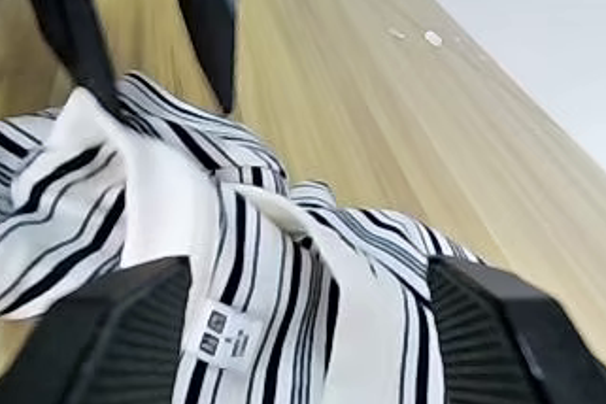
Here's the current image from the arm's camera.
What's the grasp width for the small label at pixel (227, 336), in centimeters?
Probably around 2.0 centimeters.

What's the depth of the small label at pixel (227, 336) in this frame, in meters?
The depth is 0.168 meters.

